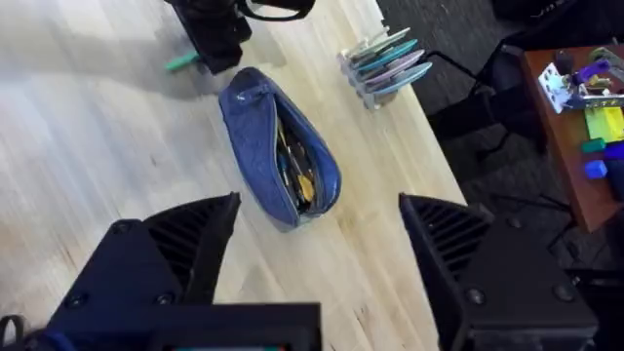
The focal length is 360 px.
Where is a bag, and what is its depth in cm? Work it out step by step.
Pixel: (287, 162)
Edges: (235, 77), (317, 215)
Apparent span = √((317 - 235)² + (215 - 77)²) = 161 px
Physical span ≈ 22.9 cm
Depth = focal length × physical span / apparent span = 360 × 22.9 / 161 = 51.2 cm
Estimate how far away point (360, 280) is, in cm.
58.5
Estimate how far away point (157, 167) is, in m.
0.464
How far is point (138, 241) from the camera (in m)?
0.129
